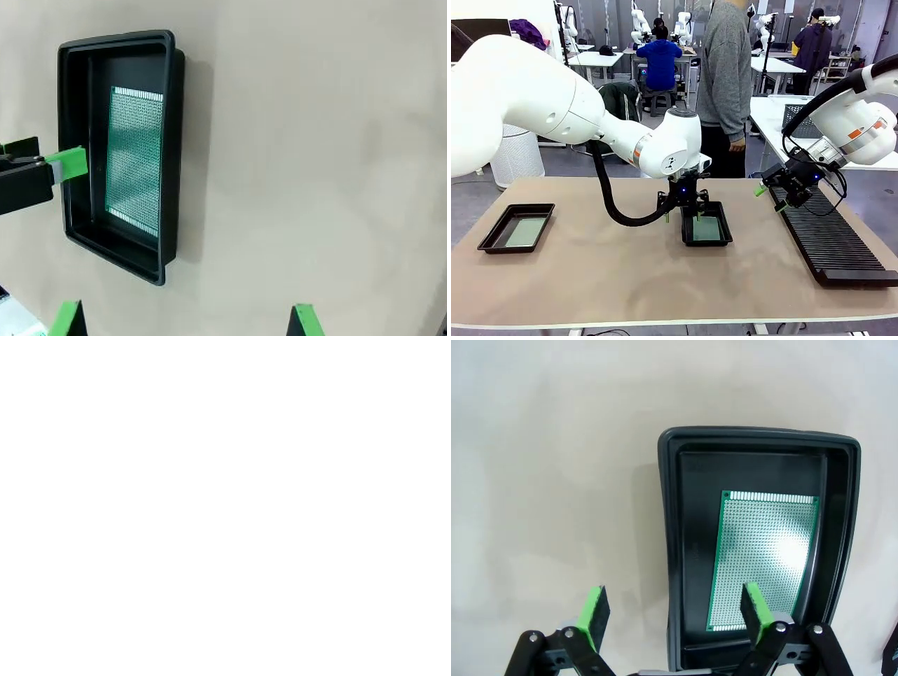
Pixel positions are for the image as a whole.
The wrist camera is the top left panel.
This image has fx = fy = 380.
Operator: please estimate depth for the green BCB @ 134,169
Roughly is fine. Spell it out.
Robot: thirty-two centimetres
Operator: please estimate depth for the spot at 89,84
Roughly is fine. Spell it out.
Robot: thirty-four centimetres
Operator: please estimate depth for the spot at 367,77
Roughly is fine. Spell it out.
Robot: twenty-one centimetres
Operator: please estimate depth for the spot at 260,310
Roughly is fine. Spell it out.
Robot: twenty-seven centimetres
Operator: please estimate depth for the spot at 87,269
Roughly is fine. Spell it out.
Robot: thirty-nine centimetres
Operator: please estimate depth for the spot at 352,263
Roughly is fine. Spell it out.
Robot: twenty-three centimetres
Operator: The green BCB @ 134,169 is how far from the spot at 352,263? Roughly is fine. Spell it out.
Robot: nineteen centimetres
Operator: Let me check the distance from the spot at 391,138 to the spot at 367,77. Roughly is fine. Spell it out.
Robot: four centimetres
